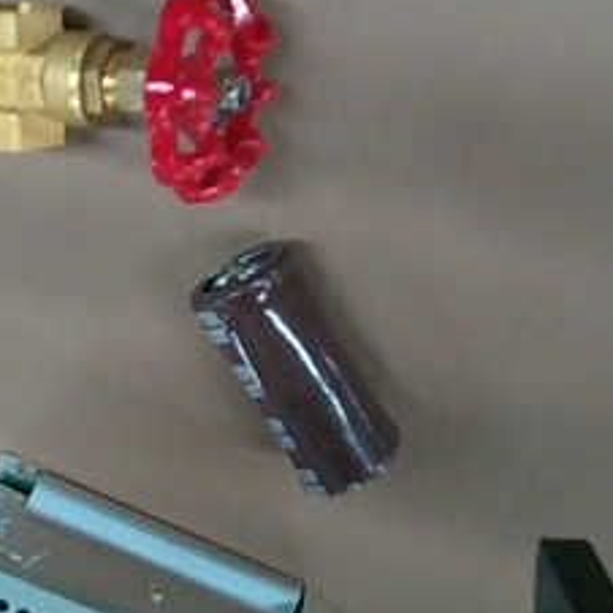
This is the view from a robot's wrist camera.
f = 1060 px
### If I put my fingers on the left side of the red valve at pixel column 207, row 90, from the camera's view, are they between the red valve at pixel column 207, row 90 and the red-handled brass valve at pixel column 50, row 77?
yes

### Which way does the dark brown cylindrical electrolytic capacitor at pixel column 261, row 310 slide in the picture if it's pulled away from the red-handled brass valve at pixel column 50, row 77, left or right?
right

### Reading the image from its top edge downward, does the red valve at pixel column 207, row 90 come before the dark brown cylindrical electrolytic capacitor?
yes

